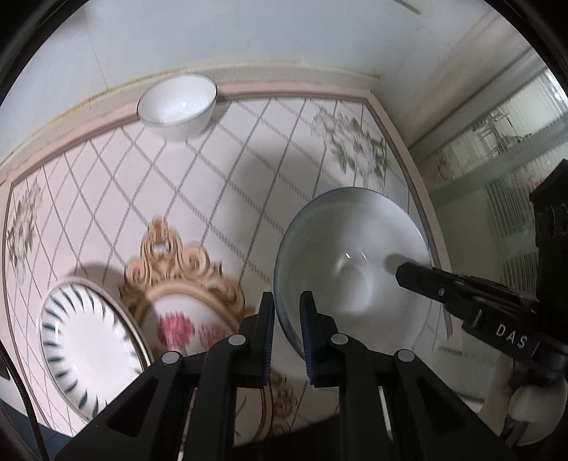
1. Kindly provide the distance between pixel (114, 199) and pixel (323, 262). Answer in inches. No need to be exact. Digits only.
11
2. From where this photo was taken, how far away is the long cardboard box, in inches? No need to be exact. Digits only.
no long cardboard box in view
3. Pixel (285, 353) — depth, in inches? No need to be exact. Digits only.
9
4. Find a small white bowl. Give the pixel, then the depth in inches.
(177, 105), 10 inches
